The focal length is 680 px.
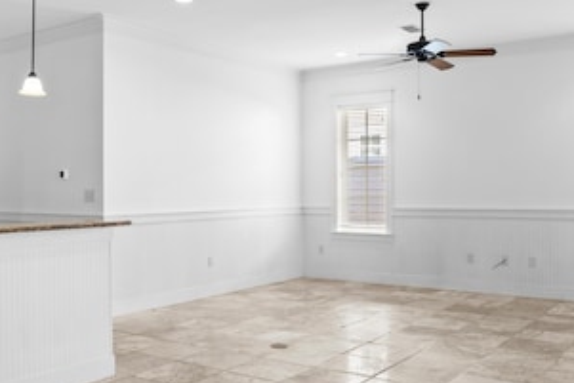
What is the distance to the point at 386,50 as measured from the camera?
8.07 m

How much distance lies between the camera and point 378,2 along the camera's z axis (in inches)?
238

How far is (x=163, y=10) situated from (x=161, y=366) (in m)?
3.27

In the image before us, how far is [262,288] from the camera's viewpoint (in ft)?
27.2

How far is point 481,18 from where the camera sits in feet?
21.8

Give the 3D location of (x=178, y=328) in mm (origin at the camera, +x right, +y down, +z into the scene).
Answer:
(-966, 1214, 5926)

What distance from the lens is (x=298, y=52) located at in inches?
318

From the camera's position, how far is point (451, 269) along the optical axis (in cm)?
829

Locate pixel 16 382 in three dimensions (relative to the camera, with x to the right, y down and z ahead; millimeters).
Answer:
(-1569, 1104, 3813)

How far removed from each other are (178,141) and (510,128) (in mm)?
3751

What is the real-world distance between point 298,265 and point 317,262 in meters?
0.27

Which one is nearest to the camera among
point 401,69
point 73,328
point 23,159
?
point 73,328

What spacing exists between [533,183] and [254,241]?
3297mm

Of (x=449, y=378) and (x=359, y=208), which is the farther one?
(x=359, y=208)

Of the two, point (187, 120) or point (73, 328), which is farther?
point (187, 120)

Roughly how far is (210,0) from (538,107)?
3.95m

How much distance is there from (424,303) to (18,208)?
4412mm

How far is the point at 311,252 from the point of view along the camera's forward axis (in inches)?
369

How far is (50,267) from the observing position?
4.01 meters

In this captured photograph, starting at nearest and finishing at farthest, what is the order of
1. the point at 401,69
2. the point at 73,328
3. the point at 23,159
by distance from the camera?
the point at 73,328 < the point at 23,159 < the point at 401,69

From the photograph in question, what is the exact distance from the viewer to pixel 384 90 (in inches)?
342

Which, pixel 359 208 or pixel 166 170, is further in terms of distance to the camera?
pixel 359 208

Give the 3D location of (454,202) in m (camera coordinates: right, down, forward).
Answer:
(1.99, 0.14, 8.25)
